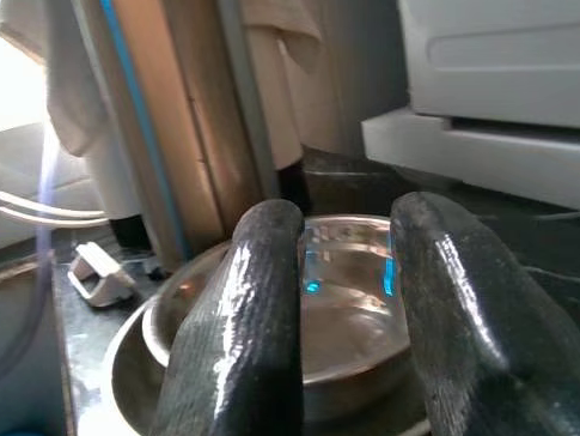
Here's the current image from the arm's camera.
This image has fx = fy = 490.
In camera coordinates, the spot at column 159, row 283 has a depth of 35 cm.
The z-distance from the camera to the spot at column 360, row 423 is 20 cm.
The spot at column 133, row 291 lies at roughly 34 cm from the camera.
